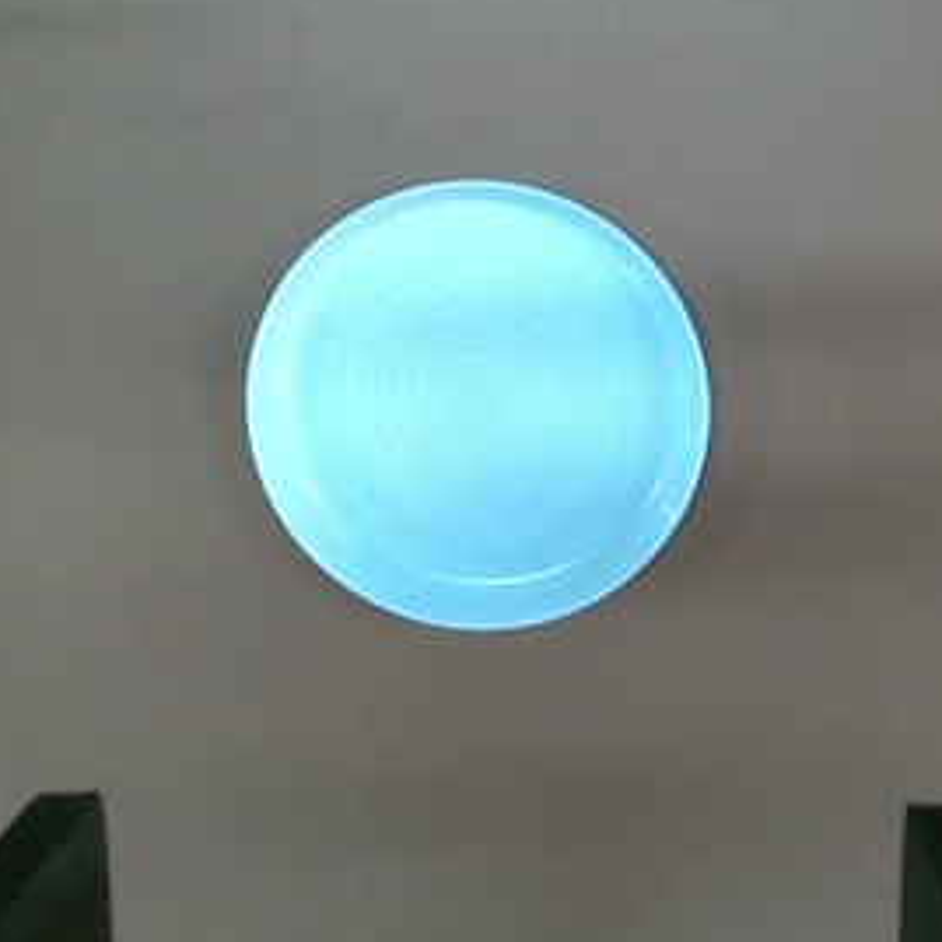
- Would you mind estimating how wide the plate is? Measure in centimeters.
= 18.1
